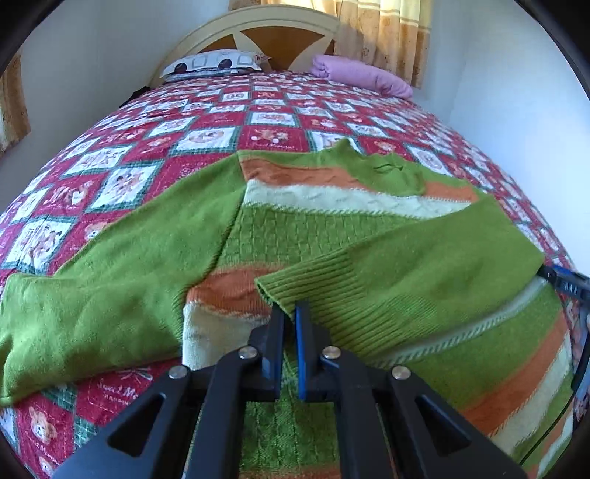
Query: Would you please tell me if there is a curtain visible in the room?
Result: Yes, there is.
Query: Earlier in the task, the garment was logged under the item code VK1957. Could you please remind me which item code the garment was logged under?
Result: VK1957
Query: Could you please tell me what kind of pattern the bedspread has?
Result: Patchwork-style checked squares
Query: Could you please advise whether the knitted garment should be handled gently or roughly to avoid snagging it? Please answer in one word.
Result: Gently
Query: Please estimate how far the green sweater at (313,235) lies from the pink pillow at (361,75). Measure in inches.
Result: Looks like 46.1 in.
